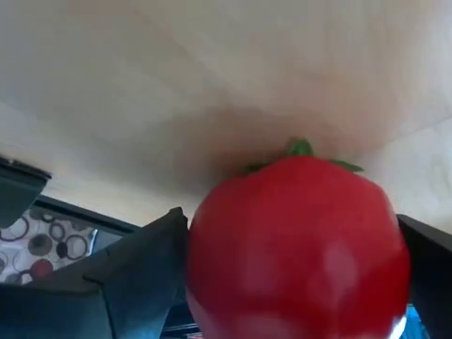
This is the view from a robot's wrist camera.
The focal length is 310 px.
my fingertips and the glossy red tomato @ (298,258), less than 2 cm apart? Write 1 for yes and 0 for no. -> 0
